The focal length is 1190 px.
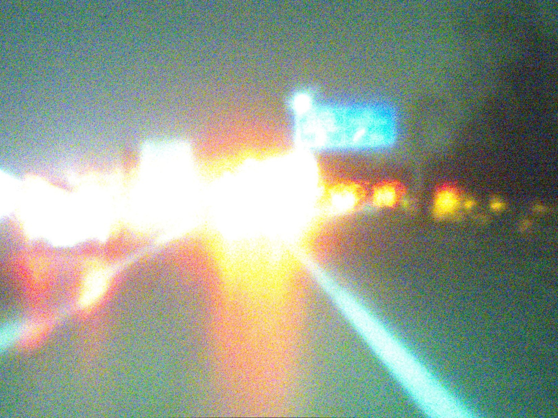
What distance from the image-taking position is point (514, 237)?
32474 millimetres

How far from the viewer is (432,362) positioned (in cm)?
1050

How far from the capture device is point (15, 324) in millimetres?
12709

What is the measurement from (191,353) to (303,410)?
2992 mm

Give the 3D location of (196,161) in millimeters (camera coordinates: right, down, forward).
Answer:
(-4021, -2294, 58202)

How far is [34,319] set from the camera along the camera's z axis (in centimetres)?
1369

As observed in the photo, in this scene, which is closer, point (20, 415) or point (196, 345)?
point (20, 415)

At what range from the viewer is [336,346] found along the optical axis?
463 inches

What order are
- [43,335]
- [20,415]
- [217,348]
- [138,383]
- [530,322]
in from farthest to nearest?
[530,322], [43,335], [217,348], [138,383], [20,415]

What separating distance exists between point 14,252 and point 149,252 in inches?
127

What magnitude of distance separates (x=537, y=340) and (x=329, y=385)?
12.6ft

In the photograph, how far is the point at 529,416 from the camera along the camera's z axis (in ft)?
26.7

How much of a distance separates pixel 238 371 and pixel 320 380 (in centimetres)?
76

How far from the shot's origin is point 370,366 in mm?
10343

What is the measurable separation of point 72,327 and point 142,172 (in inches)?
1800

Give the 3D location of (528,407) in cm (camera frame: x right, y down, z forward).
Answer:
(175, 139, 843)

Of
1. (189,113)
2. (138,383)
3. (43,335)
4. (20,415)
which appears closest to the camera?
(20,415)

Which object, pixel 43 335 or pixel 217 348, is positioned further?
pixel 43 335

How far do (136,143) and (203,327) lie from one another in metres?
45.3

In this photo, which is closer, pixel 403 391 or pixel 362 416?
pixel 362 416

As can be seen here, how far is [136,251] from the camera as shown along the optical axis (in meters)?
27.1

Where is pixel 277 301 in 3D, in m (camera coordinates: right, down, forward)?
(-0.02, 1.23, 15.99)

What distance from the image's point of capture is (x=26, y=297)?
16.3 metres
